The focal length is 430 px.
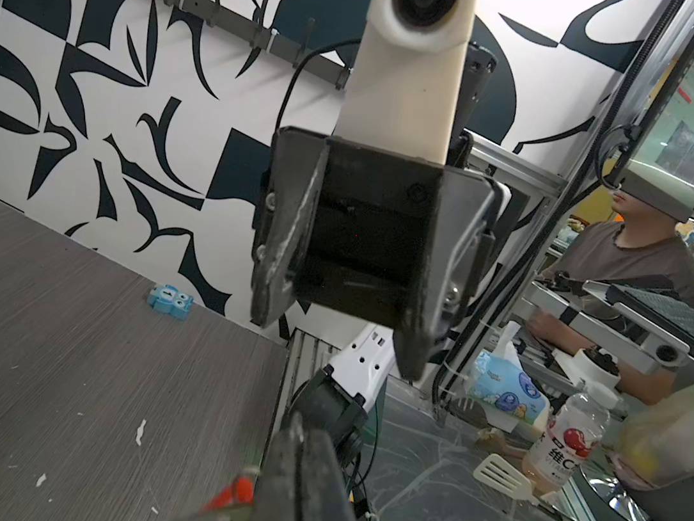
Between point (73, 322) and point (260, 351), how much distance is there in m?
0.296

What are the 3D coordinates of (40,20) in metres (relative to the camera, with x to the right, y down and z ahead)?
(-0.538, -0.392, 0.657)

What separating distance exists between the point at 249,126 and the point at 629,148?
0.547 m

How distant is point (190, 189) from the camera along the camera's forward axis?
761 mm

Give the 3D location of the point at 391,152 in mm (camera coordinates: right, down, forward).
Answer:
(19, -46, 191)

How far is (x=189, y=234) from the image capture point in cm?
79.3

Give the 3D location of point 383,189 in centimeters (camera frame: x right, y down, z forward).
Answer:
(1.4, -2.8, 17.6)

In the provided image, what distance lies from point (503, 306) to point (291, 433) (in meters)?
0.762

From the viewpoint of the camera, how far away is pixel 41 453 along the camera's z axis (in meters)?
0.426

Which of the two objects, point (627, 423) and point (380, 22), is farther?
point (627, 423)

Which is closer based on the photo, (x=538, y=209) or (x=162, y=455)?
(x=162, y=455)

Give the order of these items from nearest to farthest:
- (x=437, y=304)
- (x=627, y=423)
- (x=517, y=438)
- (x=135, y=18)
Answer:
(x=437, y=304), (x=135, y=18), (x=517, y=438), (x=627, y=423)

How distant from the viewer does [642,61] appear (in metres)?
0.664

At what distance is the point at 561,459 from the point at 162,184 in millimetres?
818

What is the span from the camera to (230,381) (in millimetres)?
649

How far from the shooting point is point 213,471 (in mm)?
518

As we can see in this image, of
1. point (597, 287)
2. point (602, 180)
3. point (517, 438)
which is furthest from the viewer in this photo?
point (517, 438)

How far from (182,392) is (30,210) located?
513mm

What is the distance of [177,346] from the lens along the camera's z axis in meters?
0.650

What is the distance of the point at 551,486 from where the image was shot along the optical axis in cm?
79.3

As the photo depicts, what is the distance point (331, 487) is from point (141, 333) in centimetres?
63.8

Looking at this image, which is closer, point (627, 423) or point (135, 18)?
point (135, 18)

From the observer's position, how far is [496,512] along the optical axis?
2.340 feet
